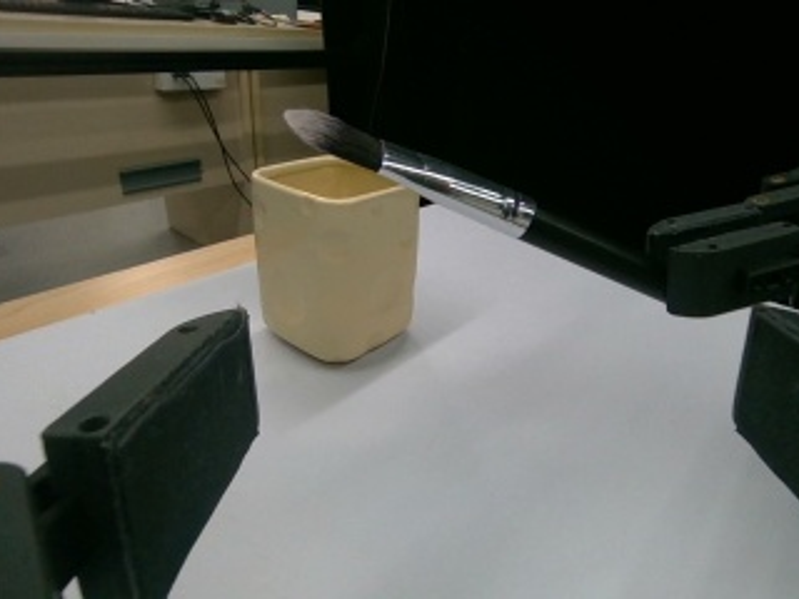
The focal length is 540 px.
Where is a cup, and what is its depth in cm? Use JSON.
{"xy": [335, 218], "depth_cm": 28.7}
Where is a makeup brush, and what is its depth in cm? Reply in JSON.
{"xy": [453, 188], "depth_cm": 14.3}
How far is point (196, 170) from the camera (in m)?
1.459
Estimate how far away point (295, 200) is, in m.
0.290
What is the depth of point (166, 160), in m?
1.394
